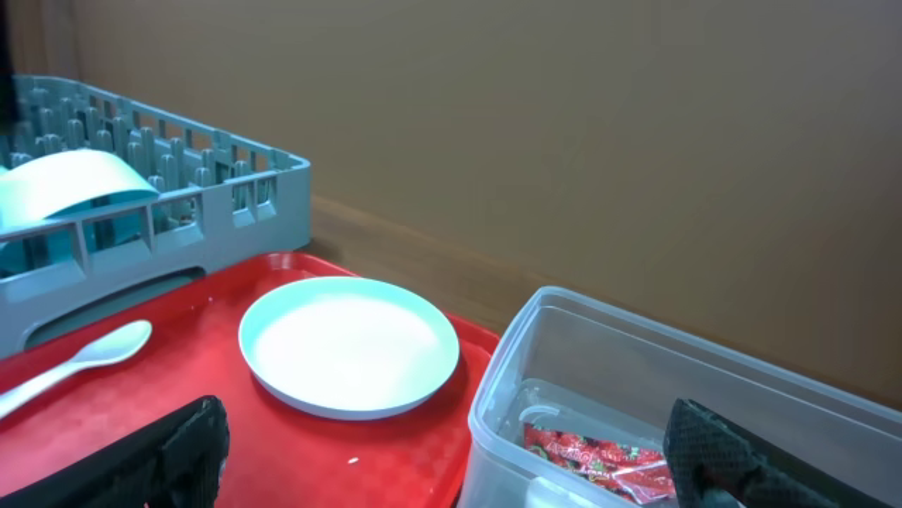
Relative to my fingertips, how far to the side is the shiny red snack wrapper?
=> 125 mm right.
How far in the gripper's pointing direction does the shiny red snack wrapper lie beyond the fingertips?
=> Around 159 mm.
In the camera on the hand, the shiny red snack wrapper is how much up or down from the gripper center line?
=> 201 mm down.
